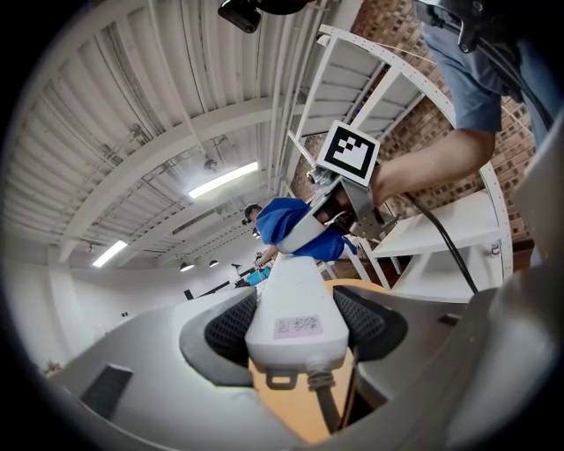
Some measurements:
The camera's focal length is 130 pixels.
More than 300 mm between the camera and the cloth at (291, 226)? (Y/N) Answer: N.
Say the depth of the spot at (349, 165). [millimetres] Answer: I'd say 137 mm.
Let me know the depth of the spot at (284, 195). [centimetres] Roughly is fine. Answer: Roughly 408 cm.
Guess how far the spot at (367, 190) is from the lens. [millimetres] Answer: Roughly 141 mm from the viewpoint.
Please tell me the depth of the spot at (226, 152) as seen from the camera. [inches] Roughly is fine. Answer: It's about 80 in away.
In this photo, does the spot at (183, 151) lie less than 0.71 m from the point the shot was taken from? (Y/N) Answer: N.
